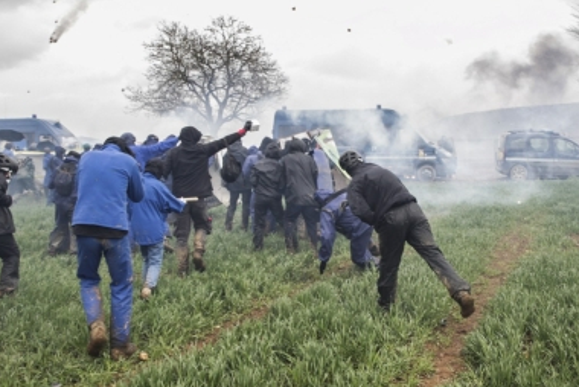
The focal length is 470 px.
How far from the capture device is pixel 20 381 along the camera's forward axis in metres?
3.57

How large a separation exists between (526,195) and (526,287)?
1060 cm

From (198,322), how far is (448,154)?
1699 centimetres

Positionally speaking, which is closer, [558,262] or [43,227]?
[558,262]

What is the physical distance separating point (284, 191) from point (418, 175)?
13.0m

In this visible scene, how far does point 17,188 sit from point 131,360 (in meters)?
16.1

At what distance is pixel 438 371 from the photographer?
348 cm

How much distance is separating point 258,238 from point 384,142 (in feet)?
41.4

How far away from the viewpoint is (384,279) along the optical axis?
4.59 meters

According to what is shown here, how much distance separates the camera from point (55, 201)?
8658 mm

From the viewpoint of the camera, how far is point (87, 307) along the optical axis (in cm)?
412

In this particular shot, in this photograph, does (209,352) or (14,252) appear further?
(14,252)

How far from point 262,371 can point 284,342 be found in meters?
0.63

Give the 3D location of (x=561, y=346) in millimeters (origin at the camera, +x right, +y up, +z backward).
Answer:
(2005, -1133, -3173)

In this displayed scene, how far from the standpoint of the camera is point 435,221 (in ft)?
33.7

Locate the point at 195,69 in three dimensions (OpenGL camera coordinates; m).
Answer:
(-3.84, 5.23, -20.59)

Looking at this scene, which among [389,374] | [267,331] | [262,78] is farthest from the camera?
[262,78]

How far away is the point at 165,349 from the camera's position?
13.6 ft

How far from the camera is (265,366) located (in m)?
3.37

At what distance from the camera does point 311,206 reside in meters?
7.59

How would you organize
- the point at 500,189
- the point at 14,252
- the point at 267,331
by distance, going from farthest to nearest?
1. the point at 500,189
2. the point at 14,252
3. the point at 267,331

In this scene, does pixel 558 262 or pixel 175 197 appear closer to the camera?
pixel 558 262

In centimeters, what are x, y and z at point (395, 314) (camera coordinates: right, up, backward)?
(102, -116, -434)
